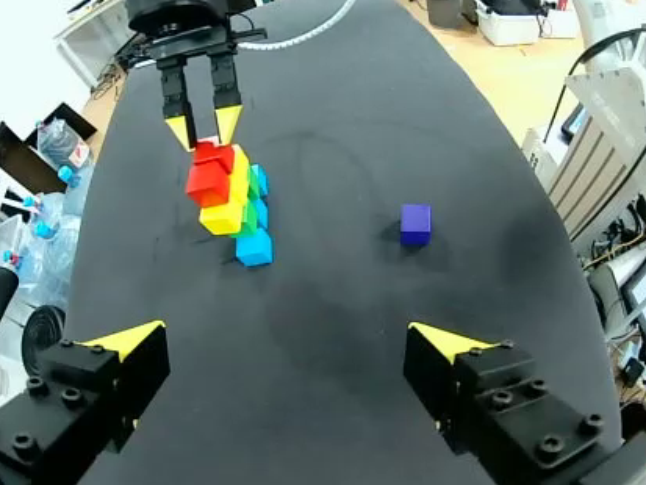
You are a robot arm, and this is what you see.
The camera sees the spot at pixel (438,160) at a depth of 38 centimeters.
Between the purple cube at pixel (418,222) and the spot at pixel (371,77), the one lying at greater depth is the spot at pixel (371,77).
Looking at the spot at pixel (379,111) and the spot at pixel (382,263), the camera sits closer to the spot at pixel (382,263).
